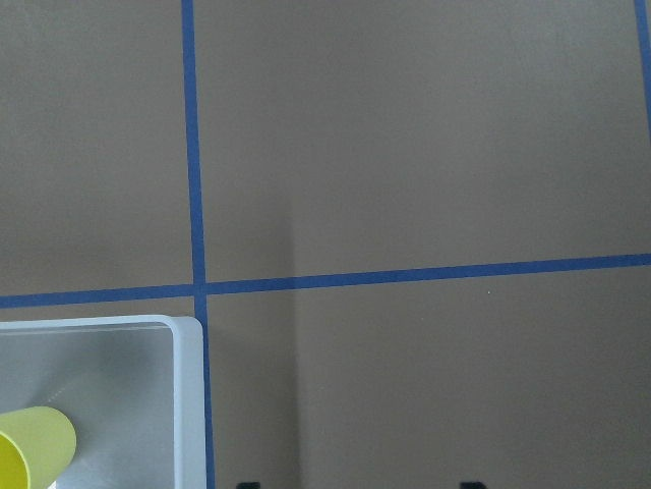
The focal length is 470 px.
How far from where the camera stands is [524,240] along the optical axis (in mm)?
402

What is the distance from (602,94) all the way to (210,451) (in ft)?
1.476

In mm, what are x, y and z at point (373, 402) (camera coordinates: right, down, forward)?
(39, 128, 389)

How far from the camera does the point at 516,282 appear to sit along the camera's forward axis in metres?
0.399

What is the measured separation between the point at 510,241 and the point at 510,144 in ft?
0.276

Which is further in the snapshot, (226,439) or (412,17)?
(412,17)

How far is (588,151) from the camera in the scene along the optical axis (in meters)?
0.408

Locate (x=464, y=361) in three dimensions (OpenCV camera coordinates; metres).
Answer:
(0.115, 0.094, 0.393)

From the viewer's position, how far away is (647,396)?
1.293ft

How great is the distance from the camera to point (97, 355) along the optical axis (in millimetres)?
384

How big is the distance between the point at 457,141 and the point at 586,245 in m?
0.141

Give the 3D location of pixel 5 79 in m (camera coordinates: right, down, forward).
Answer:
(-0.270, -0.141, 0.397)

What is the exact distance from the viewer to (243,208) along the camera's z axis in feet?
1.300

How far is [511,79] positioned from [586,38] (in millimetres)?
79

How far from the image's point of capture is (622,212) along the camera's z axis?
406mm

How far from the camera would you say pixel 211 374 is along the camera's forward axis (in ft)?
1.271

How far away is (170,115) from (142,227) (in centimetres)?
9.7

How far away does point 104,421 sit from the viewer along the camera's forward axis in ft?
1.252

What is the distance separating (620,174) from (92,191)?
45.0 centimetres
